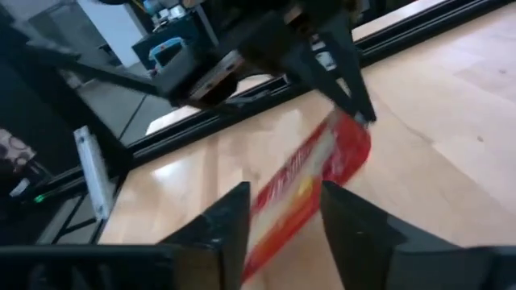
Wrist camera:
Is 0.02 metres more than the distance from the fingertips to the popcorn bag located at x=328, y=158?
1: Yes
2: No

2

